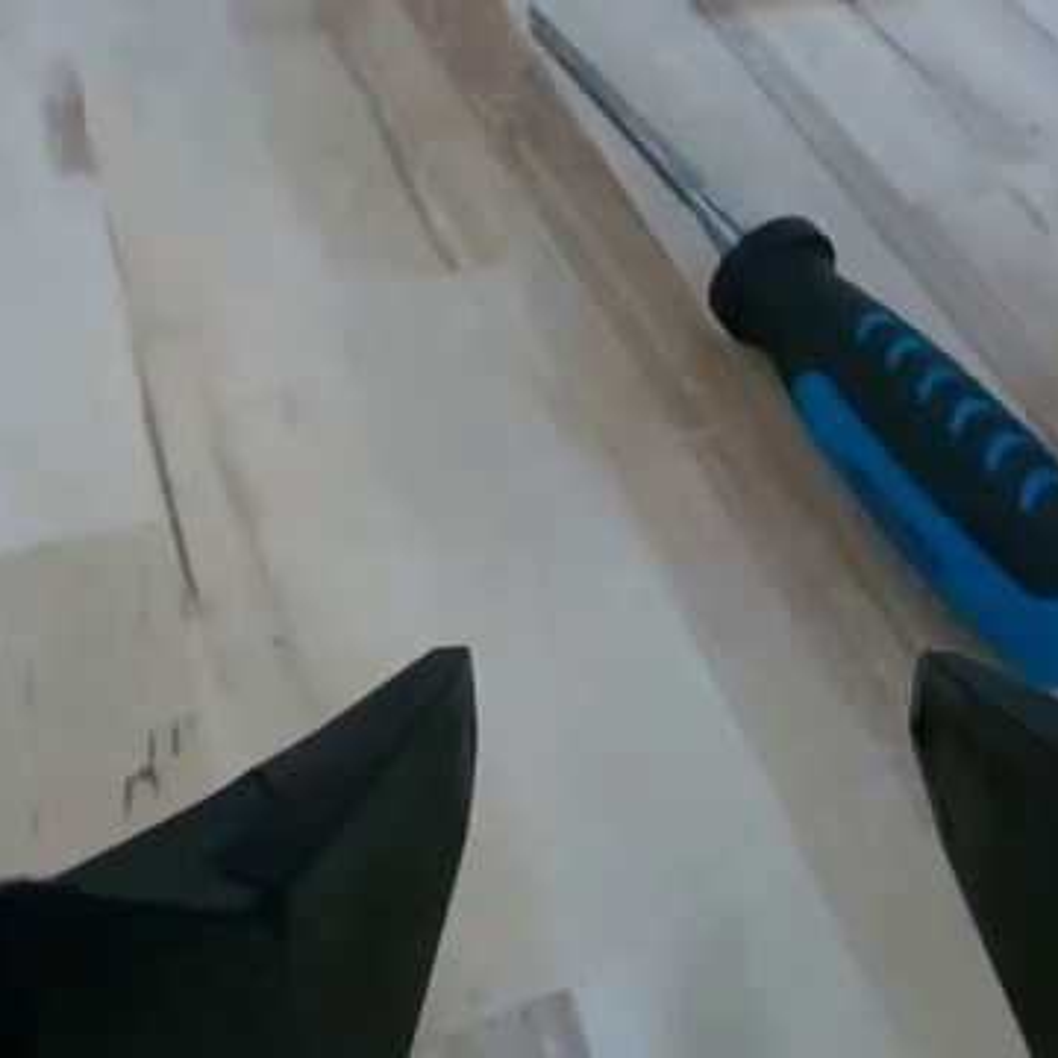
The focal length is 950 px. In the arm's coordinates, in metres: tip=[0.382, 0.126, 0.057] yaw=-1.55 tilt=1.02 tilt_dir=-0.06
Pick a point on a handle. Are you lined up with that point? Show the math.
Handle: at (956, 471)
Going straight down, the gripper lands at: (628, 875)
Gap right in the image ≈ 0.060 m
Gap up in the image ≈ 0.069 m
Image right, in the arm's axes = (cos(yaw), sin(yaw)) = (cos(-1.55), sin(-1.55)) = (0.021, -1.000)
Image up, in the arm's axes = (-sin(yaw), cos(yaw)) = (1.000, 0.021)
Move = gap right · image right + gap up · image up = 0.060 · (0.021, -1.000) + 0.069 · (1.000, 0.021) = (0.070, -0.059) m
New position = tip + move = (0.382, 0.126) + (0.070, -0.059) = (0.452, 0.067) m
Length of the move = √(0.070² + (-0.059)²) = 0.092 m
Lined up (within 0.02 m)? 0.092 ≥ 0.02, so no
